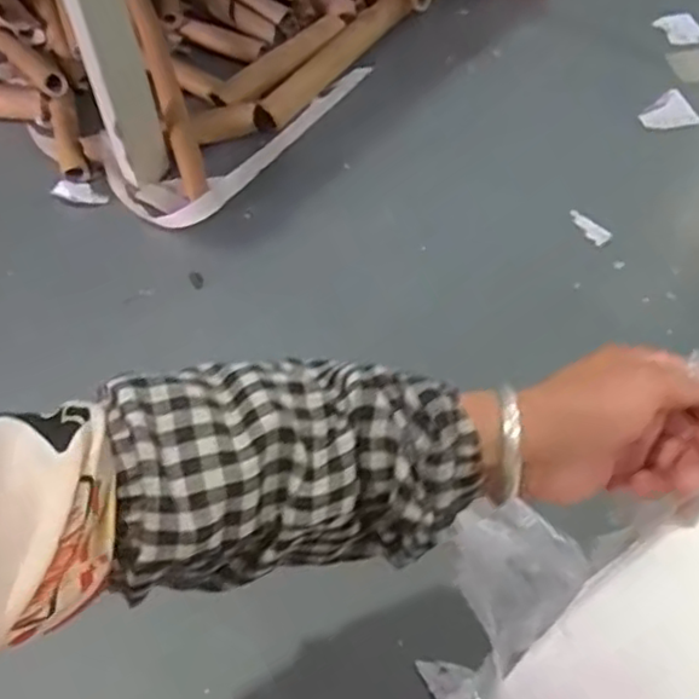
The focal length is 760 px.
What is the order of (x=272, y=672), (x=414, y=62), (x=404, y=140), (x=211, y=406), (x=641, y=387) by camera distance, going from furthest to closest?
(x=414, y=62) → (x=404, y=140) → (x=272, y=672) → (x=641, y=387) → (x=211, y=406)

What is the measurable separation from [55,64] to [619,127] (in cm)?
82.0

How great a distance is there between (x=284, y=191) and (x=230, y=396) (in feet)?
2.241

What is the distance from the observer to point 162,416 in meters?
0.330

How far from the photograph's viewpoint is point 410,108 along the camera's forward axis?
3.606ft

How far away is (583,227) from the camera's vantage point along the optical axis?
97.6cm

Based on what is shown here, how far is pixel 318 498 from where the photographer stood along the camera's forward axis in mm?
341

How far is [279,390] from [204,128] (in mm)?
744

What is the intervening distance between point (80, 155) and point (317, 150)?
32.1cm

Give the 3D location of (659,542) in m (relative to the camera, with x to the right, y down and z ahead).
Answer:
(0.165, 0.103, 0.412)

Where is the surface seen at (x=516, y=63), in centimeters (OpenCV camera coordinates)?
(24.6, -42.2, 115.7)

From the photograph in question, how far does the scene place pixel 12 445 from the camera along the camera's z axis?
0.940 ft

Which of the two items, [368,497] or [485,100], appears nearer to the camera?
[368,497]

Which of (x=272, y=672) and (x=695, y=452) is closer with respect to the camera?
(x=695, y=452)

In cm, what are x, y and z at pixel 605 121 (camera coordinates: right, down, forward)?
(35.9, -32.0, 110.5)

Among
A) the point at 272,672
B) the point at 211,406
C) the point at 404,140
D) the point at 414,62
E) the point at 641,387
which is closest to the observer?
the point at 211,406

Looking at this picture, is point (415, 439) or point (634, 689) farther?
point (634, 689)

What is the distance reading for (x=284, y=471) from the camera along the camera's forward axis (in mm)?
345

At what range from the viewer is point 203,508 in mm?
320

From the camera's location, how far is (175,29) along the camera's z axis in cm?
116.2

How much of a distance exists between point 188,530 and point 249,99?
0.874 meters

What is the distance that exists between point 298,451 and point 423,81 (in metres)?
0.911

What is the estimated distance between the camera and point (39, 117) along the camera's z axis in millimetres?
1064
